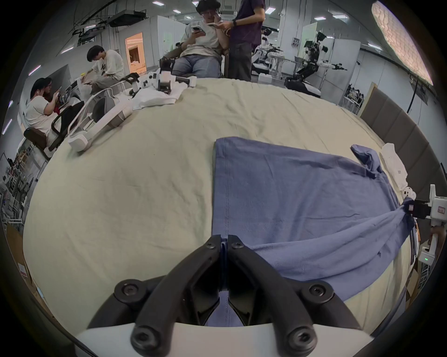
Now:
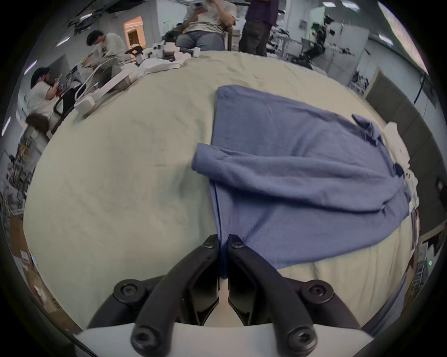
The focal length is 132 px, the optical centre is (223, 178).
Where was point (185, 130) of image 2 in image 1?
[183, 204]
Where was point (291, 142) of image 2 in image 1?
[291, 213]
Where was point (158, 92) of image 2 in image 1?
[152, 140]
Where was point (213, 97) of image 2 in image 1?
[211, 153]
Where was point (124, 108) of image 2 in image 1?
[117, 157]
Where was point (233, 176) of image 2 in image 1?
hidden
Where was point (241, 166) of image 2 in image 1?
hidden
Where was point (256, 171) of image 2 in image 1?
hidden
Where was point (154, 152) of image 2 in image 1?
[154, 230]
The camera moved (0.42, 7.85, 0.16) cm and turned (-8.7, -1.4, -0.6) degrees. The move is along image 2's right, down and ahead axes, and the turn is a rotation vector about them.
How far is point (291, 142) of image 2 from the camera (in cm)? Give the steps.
In image 1: (291, 213)
Lens distortion: too large to triangulate
Depth ≈ 17.3 cm
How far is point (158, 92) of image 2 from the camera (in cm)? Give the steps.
In image 1: (152, 140)
Lens distortion: too large to triangulate
Depth ≈ 24.3 cm
